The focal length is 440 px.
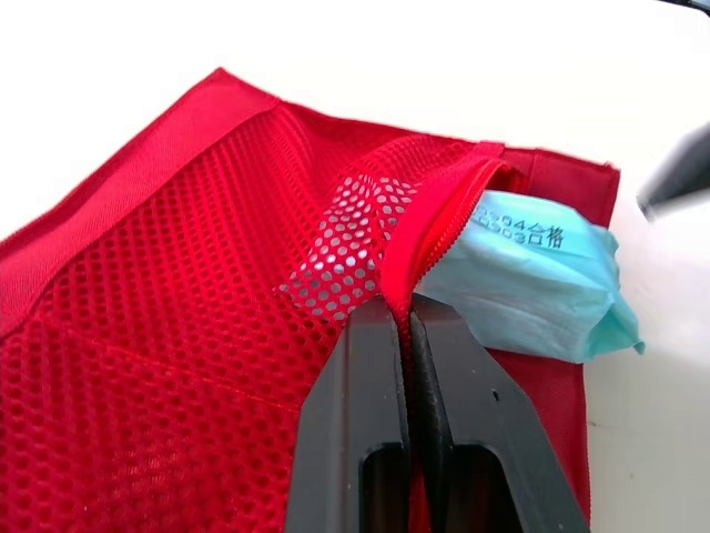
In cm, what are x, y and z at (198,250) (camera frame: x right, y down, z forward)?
(-4.5, -0.5, 12.4)

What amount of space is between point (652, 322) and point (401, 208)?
114 mm

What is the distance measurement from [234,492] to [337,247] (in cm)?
6.1

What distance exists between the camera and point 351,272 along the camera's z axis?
0.109 meters

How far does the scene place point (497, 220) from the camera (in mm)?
124

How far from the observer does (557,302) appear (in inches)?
4.59

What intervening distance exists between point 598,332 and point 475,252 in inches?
1.71

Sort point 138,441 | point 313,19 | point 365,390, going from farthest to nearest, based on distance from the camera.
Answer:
point 313,19
point 138,441
point 365,390

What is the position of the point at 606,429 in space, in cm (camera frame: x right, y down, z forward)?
(7.5, 4.8, 13.0)

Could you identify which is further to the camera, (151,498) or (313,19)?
(313,19)

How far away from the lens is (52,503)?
0.082 m

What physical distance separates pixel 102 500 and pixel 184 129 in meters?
0.133

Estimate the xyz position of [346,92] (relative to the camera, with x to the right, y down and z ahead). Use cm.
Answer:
(-0.5, -9.3, 22.8)

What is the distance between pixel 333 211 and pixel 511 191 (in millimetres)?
62

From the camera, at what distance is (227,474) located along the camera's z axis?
87 mm

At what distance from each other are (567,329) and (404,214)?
0.180 feet

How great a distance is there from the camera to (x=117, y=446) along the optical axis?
8.8 centimetres

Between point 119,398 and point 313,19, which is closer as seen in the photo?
point 119,398

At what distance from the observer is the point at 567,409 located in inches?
5.10

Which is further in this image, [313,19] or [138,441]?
[313,19]

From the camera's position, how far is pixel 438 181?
0.119 meters

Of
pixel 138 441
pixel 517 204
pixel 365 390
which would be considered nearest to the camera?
pixel 365 390

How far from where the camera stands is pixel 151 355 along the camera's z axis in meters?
0.101
